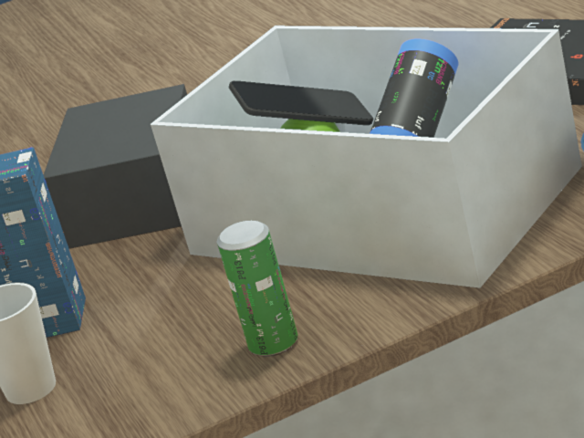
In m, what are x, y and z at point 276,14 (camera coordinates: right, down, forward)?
(-0.023, -0.318, 2.515)

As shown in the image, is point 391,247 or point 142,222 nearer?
point 391,247

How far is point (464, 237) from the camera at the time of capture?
1639 millimetres

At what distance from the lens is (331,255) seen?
175.5cm

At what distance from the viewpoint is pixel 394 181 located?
1.65 m

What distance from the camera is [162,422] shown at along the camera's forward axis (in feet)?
5.19

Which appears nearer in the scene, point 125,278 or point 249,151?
point 249,151

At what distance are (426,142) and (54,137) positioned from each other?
833mm

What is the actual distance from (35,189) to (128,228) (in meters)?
0.25

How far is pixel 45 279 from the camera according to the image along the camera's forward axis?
5.748 ft

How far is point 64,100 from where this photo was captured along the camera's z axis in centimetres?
240.5

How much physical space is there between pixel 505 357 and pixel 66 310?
138.4 centimetres

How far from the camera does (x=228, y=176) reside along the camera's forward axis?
1.78 meters

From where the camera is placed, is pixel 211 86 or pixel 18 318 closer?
pixel 18 318

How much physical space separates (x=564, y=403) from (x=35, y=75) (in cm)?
107.1

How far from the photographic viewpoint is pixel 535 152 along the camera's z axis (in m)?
1.74

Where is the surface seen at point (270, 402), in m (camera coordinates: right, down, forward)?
(-0.021, 0.179, 1.577)
